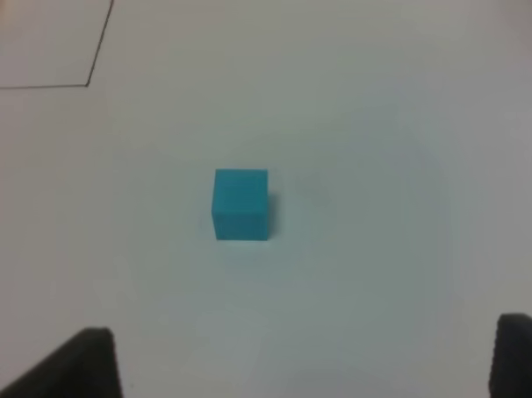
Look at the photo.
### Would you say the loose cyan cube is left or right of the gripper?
Left, I think.

